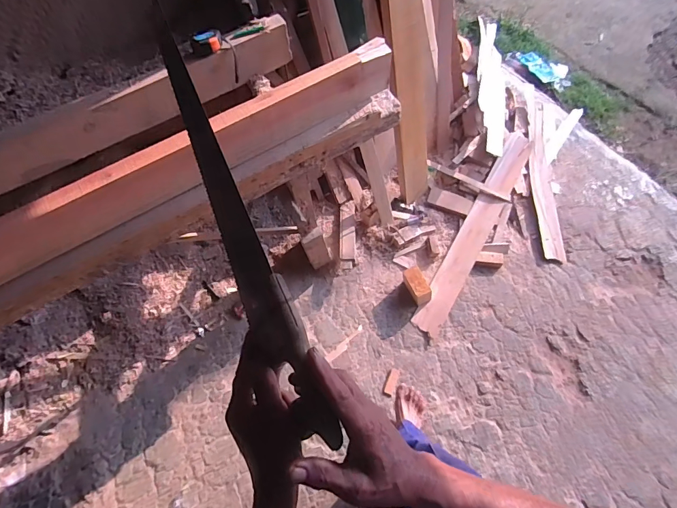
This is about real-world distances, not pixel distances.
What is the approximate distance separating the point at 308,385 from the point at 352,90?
78.6cm

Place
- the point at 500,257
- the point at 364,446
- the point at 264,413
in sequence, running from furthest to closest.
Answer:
the point at 500,257
the point at 264,413
the point at 364,446

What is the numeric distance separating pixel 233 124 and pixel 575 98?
191.9 cm

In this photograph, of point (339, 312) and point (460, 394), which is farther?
point (339, 312)

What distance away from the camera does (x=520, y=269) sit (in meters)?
1.56

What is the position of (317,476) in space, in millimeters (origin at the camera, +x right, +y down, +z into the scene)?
(-18, 191, 345)

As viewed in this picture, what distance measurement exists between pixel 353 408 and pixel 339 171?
1.31 metres

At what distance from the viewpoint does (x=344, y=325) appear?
1.49 meters

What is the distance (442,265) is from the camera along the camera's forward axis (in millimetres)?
1559

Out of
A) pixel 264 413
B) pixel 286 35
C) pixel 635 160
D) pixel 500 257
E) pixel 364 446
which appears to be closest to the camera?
pixel 364 446

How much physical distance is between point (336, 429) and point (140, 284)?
3.998 feet

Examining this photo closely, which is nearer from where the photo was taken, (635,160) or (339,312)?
(339,312)

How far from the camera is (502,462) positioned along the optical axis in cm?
126.2

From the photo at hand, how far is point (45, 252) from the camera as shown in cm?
81.9

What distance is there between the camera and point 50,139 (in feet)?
3.49

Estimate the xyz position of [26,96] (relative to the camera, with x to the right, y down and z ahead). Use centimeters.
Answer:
(-88.8, -44.9, 114.2)

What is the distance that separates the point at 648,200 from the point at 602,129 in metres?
0.49

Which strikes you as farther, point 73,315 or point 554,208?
point 554,208

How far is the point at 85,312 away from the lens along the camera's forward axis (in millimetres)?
1361

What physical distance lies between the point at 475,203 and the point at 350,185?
1.695ft

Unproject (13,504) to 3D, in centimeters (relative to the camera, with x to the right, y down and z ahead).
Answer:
(-99.1, 76.4, 122.4)

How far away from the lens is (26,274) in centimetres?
82.9

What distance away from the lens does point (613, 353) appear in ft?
4.60
